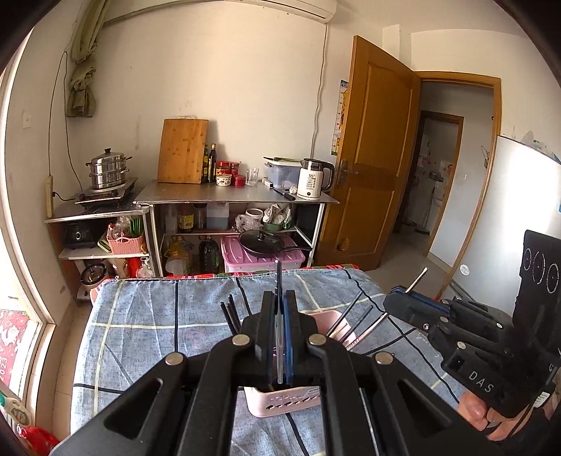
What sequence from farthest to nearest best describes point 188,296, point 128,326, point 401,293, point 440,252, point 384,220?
point 440,252 → point 384,220 → point 188,296 → point 128,326 → point 401,293

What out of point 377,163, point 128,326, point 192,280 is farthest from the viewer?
point 377,163

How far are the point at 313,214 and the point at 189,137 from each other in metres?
0.98

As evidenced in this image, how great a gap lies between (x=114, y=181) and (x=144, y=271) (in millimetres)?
617

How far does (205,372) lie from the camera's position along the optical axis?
0.06 m

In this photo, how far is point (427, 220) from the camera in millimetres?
3327

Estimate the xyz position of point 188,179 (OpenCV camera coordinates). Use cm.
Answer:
(-58.6, -40.6, 129.9)

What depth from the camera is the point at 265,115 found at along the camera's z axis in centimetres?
134.2

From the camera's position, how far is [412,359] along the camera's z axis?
0.35 m

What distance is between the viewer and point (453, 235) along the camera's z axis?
6.728 feet

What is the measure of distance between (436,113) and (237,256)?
3.11m

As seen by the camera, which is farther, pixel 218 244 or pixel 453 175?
pixel 453 175

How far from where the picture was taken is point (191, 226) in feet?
4.58

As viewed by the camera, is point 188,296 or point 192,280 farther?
point 192,280

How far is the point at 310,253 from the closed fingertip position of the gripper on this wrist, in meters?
1.36

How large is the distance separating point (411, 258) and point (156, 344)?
2845 mm

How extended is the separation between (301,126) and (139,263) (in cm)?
152.5

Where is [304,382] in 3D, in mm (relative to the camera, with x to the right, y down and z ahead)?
(10, 52, 67)

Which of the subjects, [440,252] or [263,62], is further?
[440,252]

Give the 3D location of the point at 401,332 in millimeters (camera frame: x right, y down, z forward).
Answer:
(302, 222, 428)

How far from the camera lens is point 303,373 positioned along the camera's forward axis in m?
0.07

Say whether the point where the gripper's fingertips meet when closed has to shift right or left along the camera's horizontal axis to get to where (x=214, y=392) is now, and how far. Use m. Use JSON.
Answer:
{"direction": "left", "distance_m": 0.019}

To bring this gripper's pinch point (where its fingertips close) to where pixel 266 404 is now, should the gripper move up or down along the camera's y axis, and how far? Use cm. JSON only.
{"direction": "down", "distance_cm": 18.7}

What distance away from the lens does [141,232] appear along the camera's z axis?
101.3 cm

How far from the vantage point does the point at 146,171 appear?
4.046 ft

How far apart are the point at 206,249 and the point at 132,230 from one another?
2.036 feet

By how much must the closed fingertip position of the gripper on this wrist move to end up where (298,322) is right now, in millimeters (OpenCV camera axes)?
(10, 1, -40)
